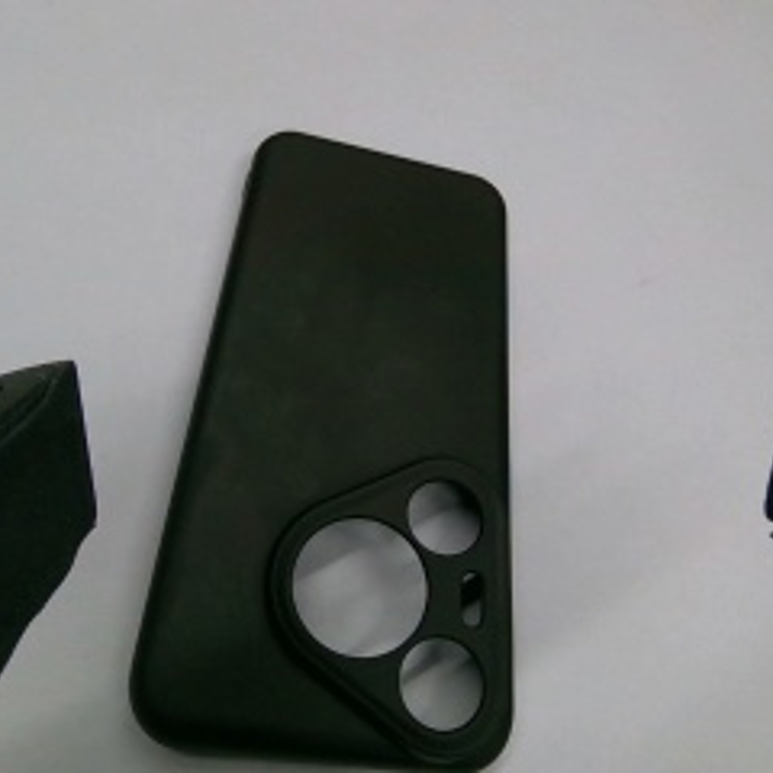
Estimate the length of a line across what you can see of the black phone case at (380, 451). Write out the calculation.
Actual size ≈ 7.6 cm
Endpoints: (188, 438), (506, 460)
Size in pixels = √((506 - 188)² + (460 - 438)²) = 319 px
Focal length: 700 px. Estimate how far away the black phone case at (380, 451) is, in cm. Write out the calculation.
Distance from the camera = focal length × actual size / size in pixels = 700 × 7.6 / 319 = 16.7 cm
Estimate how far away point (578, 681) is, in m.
0.162
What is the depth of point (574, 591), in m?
0.172
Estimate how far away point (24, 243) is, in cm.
17.9
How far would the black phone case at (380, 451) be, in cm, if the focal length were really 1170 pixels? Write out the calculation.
Distance from the camera = focal length × actual size / size in pixels = 1170 × 7.6 / 319 = 27.9 cm
